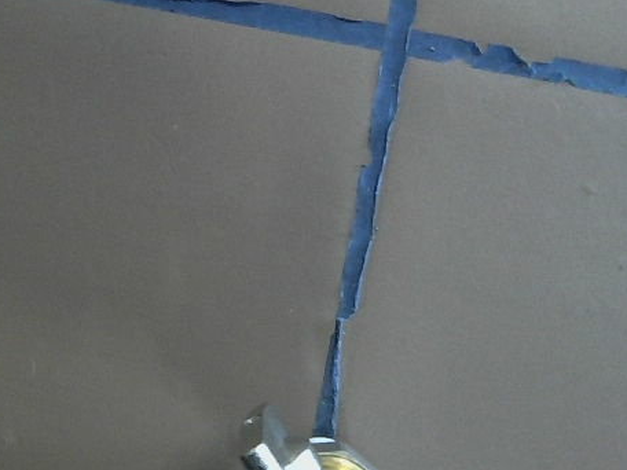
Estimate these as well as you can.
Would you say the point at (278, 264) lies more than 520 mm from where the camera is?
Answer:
no
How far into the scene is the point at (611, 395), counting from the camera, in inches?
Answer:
9.6
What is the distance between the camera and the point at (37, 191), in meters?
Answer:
0.234
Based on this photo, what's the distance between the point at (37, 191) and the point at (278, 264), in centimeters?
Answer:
9.3
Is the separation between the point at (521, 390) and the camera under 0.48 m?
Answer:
yes
